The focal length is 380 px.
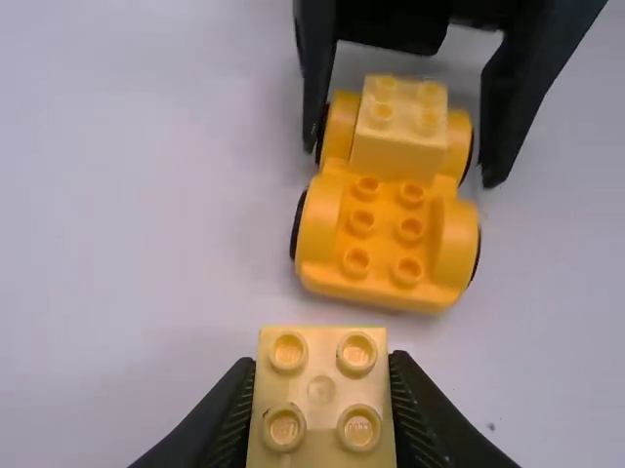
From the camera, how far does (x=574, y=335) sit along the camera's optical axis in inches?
5.33

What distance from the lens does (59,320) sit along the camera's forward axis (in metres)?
0.128

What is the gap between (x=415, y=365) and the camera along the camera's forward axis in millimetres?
84

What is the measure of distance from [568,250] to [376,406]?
0.118 m

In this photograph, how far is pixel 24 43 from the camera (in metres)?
0.208

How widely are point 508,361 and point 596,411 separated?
0.097 ft

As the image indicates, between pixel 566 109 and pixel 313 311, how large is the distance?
18.0cm

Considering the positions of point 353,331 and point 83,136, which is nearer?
point 353,331

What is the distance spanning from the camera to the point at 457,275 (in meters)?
0.119

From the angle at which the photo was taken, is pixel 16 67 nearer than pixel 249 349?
No

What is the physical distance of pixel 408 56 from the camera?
221 mm

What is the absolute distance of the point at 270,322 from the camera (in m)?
0.132

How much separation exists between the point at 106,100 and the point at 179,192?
0.073 m

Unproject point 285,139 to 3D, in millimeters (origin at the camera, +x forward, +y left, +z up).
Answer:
(179, 17, 46)

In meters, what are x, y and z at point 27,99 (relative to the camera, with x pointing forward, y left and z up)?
(0.184, 0.143, 0.067)

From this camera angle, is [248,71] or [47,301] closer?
[47,301]

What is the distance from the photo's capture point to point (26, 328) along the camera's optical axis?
126mm

